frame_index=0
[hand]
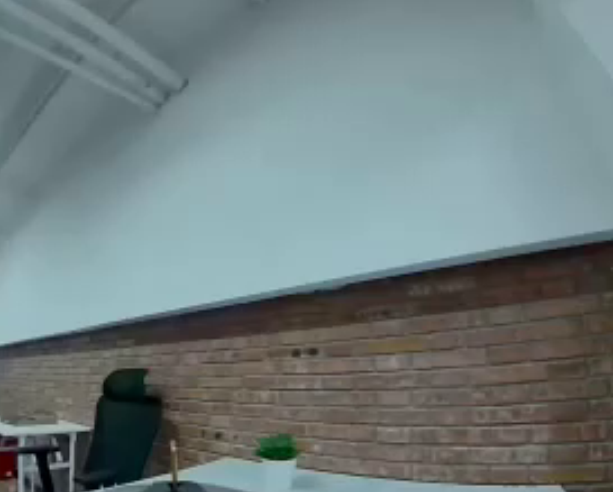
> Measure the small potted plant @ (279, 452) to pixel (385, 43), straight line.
~5.0 feet.
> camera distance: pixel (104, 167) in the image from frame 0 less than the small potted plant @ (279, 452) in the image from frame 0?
Nope.
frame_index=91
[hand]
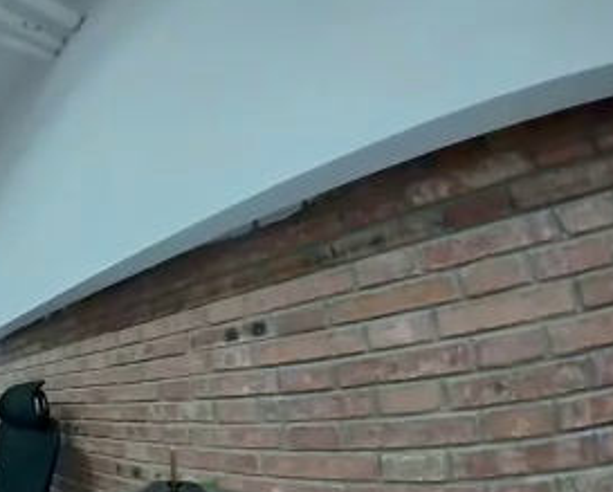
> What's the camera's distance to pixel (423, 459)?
~1.7 feet.
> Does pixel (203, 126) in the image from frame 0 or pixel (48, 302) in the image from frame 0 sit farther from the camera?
Pixel (48, 302) in the image from frame 0.
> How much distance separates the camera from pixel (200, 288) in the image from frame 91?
~2.6 feet.
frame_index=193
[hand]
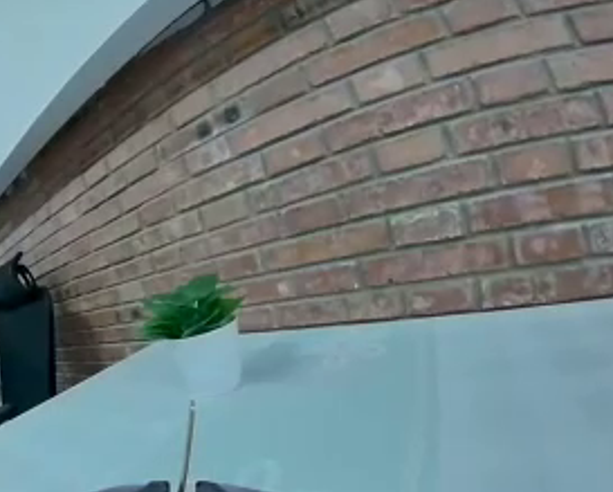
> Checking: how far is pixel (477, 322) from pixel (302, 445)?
~1.1 feet.
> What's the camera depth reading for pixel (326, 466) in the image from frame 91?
~1.9 feet.
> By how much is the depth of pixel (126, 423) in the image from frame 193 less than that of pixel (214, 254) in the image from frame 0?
3.5 feet.
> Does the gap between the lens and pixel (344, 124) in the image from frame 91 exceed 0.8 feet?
Yep.
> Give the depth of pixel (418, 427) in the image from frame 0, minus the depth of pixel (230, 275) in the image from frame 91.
0.8 feet.
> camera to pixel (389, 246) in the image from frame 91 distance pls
~2.2 feet.
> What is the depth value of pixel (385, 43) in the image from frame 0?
~4.4 feet.
